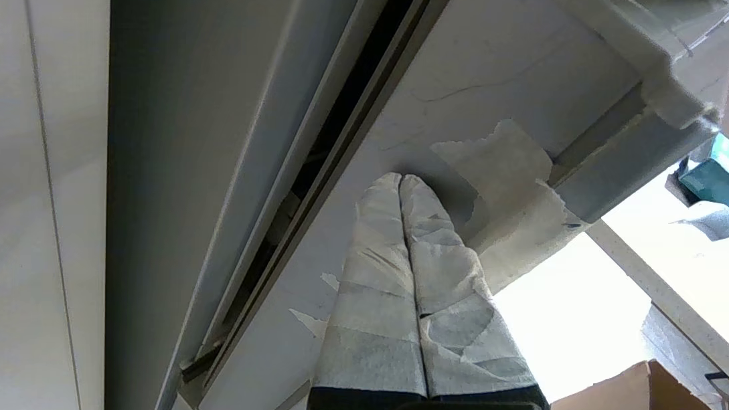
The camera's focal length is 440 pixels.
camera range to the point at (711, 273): 76.7cm
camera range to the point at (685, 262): 75.3cm
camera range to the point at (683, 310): 68.9cm
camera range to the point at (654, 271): 71.0cm
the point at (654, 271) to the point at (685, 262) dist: 9.4cm
